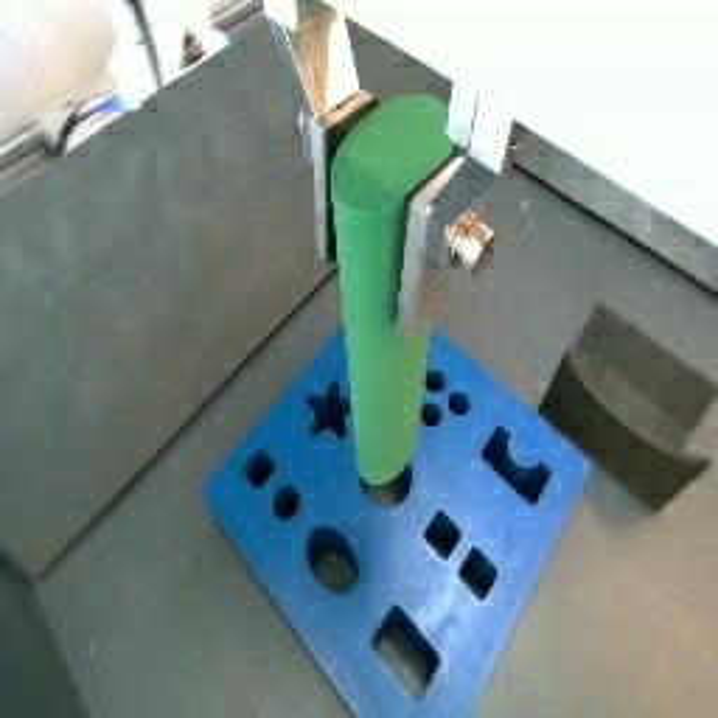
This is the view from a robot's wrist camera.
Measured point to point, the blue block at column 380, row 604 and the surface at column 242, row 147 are 35.2 cm apart.
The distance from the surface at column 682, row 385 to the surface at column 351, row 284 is 41.7 cm.
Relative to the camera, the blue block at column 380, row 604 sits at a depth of 31.6 cm.
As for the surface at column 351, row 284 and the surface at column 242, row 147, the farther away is the surface at column 242, row 147.
